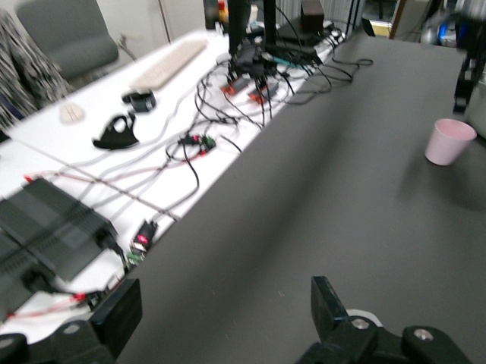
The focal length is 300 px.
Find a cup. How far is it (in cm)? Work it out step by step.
Pixel: (451, 136)
Endpoints: (443, 165), (458, 121)
Apparent size = sqrt((458 - 443)**2 + (165 - 121)**2) = 46 px
Real size ~ 10.0 cm
Distance = focal length * real size / apparent size = 300 * 10.0 / 46 = 65.2 cm
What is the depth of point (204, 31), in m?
1.413
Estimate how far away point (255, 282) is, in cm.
49.7
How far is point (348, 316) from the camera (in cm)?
11.4
